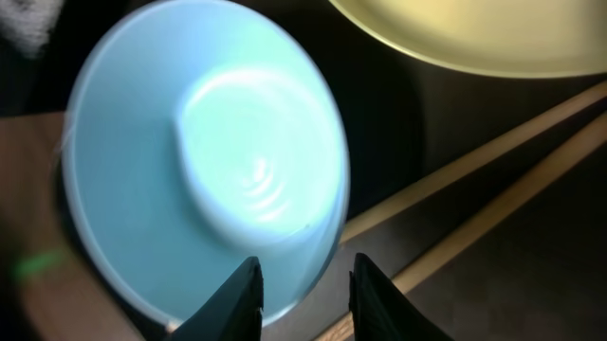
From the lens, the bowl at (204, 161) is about 0.159 metres away.
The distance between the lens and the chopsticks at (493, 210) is 0.120 metres.
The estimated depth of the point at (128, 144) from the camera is 0.144 metres.
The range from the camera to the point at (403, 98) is 0.128 metres.
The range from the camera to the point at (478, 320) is 0.126 metres.
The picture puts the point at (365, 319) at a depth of 0.082 metres.
